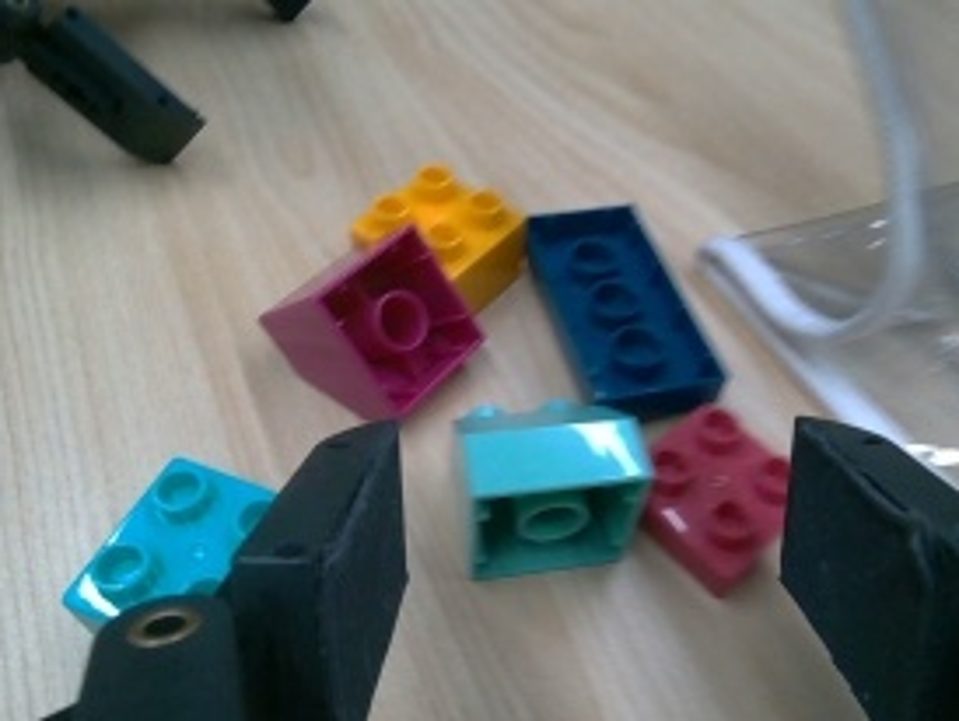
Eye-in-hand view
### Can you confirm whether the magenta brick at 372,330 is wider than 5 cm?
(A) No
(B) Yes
A

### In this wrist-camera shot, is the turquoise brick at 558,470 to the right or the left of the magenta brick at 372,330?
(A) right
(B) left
A

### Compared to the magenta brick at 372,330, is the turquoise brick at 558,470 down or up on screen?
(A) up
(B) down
B

